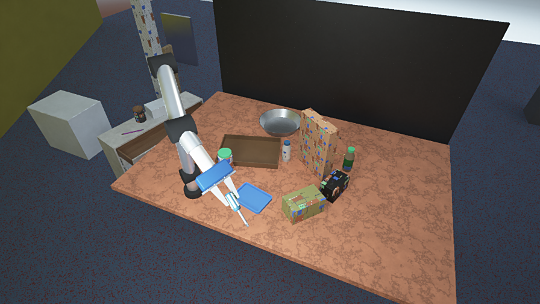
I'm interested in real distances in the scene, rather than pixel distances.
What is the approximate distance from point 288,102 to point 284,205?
0.884 meters

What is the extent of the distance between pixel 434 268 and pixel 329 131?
2.007ft

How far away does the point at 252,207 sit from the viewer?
4.022 ft

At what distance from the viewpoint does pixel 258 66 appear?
181.1 centimetres

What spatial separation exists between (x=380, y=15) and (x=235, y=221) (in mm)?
1143

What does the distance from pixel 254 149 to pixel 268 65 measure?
58.1cm

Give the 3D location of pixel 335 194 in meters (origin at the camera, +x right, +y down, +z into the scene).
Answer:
(0.274, 0.177, 1.224)

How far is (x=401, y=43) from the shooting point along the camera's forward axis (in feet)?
4.646

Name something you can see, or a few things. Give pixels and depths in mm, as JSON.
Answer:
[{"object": "pan", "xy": [280, 122], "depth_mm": 1685}, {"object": "tray", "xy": [253, 198], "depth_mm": 1265}, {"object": "box", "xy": [303, 204], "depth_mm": 1142}]

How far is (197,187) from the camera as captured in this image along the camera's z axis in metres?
1.254

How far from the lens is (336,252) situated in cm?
107.8

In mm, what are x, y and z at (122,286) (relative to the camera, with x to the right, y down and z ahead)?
(-819, 742, 1630)

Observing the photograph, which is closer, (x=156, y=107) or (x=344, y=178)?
(x=344, y=178)

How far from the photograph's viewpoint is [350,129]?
1.643 meters

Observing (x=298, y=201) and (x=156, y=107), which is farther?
(x=156, y=107)

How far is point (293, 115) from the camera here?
169.8 cm

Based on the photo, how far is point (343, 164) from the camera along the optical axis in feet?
4.543
